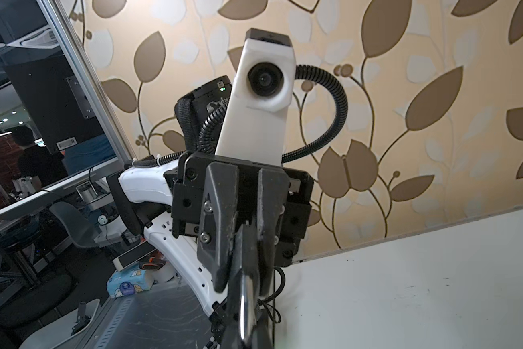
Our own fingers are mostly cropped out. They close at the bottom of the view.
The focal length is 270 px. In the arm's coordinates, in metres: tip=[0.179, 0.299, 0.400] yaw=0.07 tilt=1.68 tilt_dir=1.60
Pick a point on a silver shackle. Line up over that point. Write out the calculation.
Silver shackle: pixel (244, 307)
Spot straight below the gripper: below the picture
Error right in the picture ≈ 0.002 m
Error up in the picture ≈ 0.005 m
Picture right, in the arm's axes = (cos(yaw), sin(yaw)) = (cos(0.07), sin(0.07)) = (0.998, 0.070)
Picture up, in the arm's axes = (-sin(yaw), cos(yaw)) = (-0.070, 0.998)
Move = error right × picture right + error up × picture up = 0.002 × (0.998, 0.070) + 0.005 × (-0.070, 0.998) = (0.002, 0.005) m
New position = tip + move = (0.179, 0.299) + (0.002, 0.005) = (0.181, 0.304) m
Distance to move = √(0.002² + 0.005²) = 0.005 m
Already lined up (within 0.02 m)? 0.005 < 0.02, so yes
